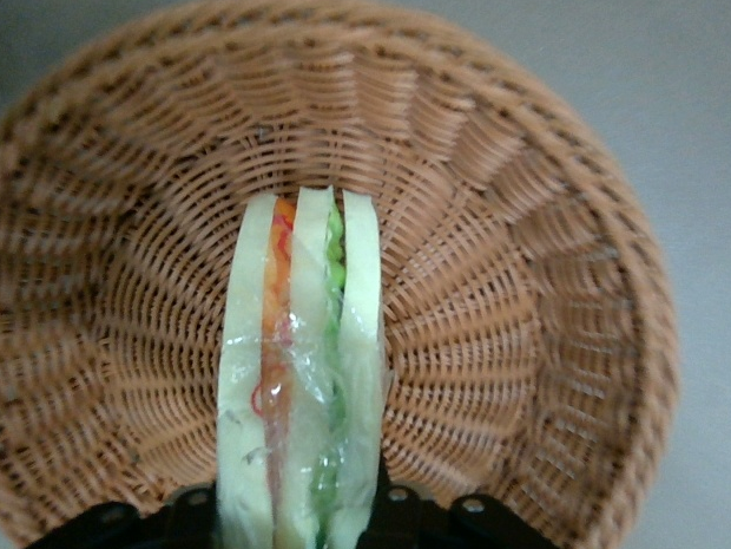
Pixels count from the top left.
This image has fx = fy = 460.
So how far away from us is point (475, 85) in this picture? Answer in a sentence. It's about 155mm away.
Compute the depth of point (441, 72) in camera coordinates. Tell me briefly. Roughly 156mm.
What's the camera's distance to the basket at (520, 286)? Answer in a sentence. That's 204mm.
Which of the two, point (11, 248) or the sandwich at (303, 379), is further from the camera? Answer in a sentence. Point (11, 248) is further away.
